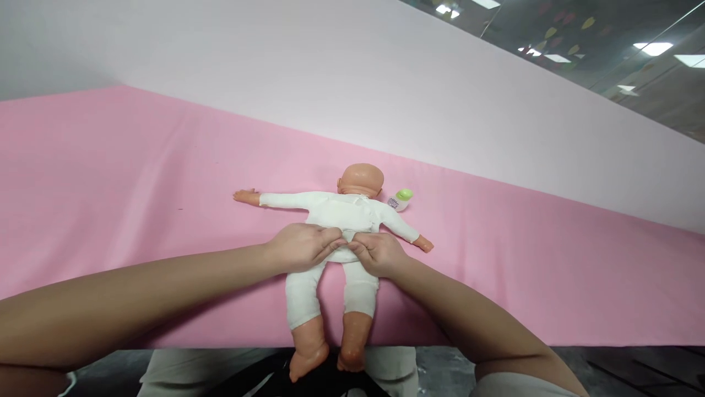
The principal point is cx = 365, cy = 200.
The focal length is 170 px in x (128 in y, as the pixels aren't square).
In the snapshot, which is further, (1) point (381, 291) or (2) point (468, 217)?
(2) point (468, 217)

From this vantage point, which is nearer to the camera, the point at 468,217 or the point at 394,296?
the point at 394,296

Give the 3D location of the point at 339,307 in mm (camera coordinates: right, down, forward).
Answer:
(-44, 238, 287)

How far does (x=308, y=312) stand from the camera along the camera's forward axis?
23.7cm

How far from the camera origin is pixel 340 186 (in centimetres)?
43.3

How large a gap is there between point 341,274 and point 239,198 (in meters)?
0.31

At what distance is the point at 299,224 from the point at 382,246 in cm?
14.7

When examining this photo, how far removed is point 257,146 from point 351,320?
65.4cm

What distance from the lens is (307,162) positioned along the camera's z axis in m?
0.57

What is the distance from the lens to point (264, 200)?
1.254 feet

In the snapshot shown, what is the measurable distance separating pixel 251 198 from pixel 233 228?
9.6 centimetres

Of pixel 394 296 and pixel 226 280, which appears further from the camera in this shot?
pixel 394 296

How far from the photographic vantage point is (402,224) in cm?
41.3

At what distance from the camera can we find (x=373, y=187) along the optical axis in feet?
1.43

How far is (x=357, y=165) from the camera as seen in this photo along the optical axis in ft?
1.35

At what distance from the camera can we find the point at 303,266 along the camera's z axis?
0.26 meters

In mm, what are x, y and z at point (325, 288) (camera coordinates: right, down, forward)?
(-71, 209, 306)

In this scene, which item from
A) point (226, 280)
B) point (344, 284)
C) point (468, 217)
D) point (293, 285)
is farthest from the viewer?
point (468, 217)

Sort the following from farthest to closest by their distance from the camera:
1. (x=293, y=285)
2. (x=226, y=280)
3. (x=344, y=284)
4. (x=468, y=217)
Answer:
(x=468, y=217) > (x=344, y=284) > (x=293, y=285) > (x=226, y=280)

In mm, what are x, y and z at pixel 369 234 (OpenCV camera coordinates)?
(7, 83, 305)

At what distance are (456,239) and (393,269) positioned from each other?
1.006ft

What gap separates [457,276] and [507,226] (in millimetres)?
448

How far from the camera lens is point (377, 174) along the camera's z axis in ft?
1.43
